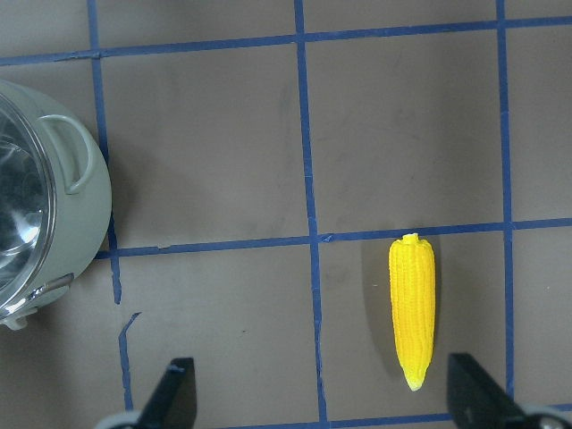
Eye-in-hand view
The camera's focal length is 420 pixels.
(1) Viewed upside down, would the lid look higher in the photo than the corn?
Solution: No
(2) After a quarter turn to the right, which edge would the lid be closer to, the top or bottom?
Solution: Top
(3) From the camera's view, which side of the corn should I push, right or left, to slide it away from the lid?
Solution: Left
(4) Trimming one side off the image so that the corn stays in, which side goes, the left or right?
Solution: Left
(5) If you cropped rows off the top of the photo one at a time, which of the corn or the lid would disappear first?
Solution: The lid
